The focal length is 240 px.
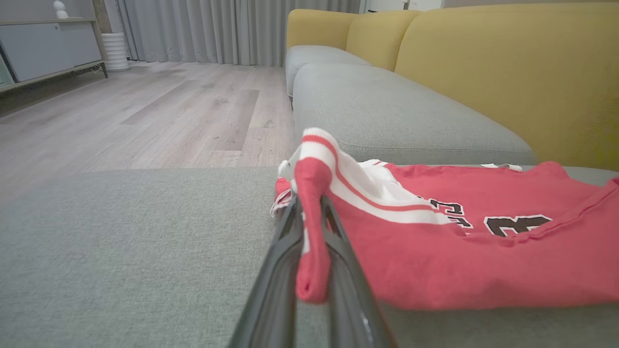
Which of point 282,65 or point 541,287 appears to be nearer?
point 541,287

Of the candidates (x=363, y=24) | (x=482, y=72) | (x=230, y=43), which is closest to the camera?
(x=482, y=72)

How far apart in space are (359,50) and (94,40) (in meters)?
2.324

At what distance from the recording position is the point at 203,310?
0.151 metres

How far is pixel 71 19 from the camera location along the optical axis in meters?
1.692

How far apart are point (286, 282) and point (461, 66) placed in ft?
3.661

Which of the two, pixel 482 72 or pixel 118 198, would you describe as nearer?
pixel 118 198

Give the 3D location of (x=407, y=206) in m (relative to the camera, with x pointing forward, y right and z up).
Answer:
(0.154, 0.065, -0.015)

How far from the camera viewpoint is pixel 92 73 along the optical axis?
2301 millimetres

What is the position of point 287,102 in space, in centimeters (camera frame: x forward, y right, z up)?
(186.2, -17.3, 64.7)

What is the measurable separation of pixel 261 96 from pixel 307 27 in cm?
100.0

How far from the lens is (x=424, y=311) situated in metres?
0.156

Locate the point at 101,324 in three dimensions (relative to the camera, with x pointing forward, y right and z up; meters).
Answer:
(0.140, -0.129, -0.087)

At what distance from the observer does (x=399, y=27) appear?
1.371 metres

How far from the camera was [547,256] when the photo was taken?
0.593ft

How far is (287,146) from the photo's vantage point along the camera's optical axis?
1.214 meters

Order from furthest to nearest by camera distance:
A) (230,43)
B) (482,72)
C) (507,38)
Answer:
(230,43) → (482,72) → (507,38)

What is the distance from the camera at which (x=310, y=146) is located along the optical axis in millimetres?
107

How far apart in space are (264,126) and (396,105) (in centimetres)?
92.7

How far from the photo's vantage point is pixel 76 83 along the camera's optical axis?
195.3cm

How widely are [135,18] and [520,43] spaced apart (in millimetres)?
3825

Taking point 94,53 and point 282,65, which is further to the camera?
point 282,65

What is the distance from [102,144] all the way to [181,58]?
8.480ft
